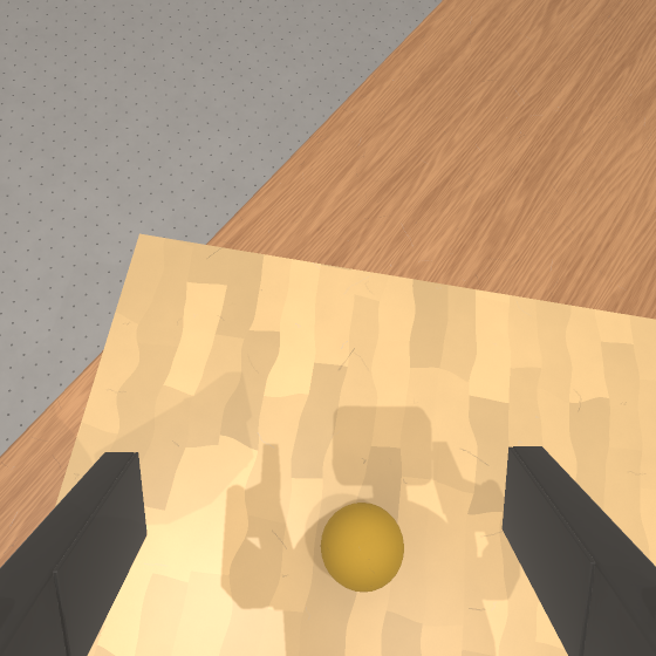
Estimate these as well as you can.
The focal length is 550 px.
Prompt: closer to camera: the ball @ (362, 547) or the spot at pixel (224, 219)?
Response: ball @ (362, 547)

Prompt: I want the one farther from the camera, the spot at pixel (482, 2) or the spot at pixel (629, 490).
Response: spot at pixel (482, 2)

Prompt: Measure the straight-line distance from the spot at pixel (436, 128) to the spot at pixel (87, 314). Give it in centimeters.
Response: 93.8

Prompt: From the camera's viewpoint, is the spot at pixel (482, 70) closer in than the spot at pixel (87, 314)? Return a boolean.
Response: True

Prompt: Compute the depth of the spot at pixel (436, 128) in camera coordinates. Give it in centimeters.
Response: 43.0

Prompt: Guess how far the spot at pixel (91, 136) is from the lens. Give it in centimeters.
Response: 131.0

